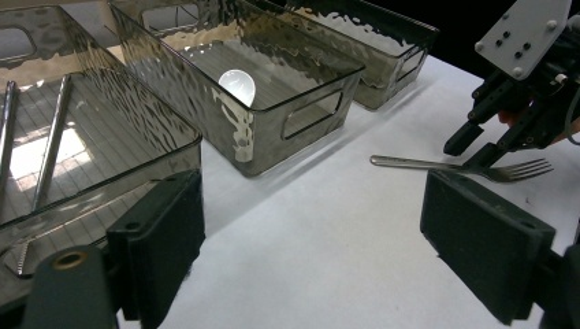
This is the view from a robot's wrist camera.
Check if the glossy white spoon @ (235, 85) is closer to camera than the point at (237, 184). True or false?
False
depth check: the point at (464, 206) beyond the point at (498, 25)? True or false?
False
Distance of the point at (398, 29) from the lens?
I'd say 46.1 cm.
Is the point at (22, 59) farther from the camera than the point at (153, 93), or is it the other way around?
The more distant is the point at (22, 59).
